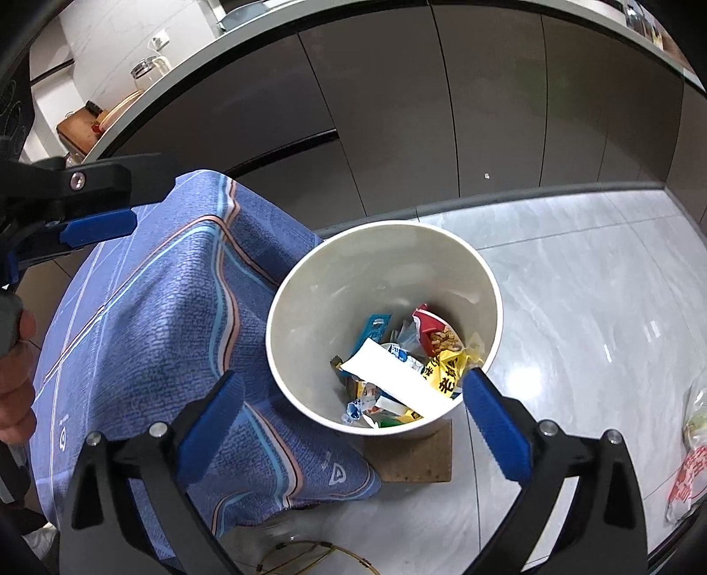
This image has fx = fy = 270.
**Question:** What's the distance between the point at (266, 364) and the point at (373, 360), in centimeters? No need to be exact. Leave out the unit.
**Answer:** 12

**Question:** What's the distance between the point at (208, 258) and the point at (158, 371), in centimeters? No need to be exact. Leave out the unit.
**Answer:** 9

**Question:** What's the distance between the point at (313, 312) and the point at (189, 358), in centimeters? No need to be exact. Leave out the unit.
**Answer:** 16

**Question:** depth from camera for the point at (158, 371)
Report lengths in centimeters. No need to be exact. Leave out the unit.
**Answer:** 12

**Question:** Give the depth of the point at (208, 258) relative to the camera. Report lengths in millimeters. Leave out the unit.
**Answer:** 179

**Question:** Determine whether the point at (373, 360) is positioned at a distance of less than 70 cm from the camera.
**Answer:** Yes

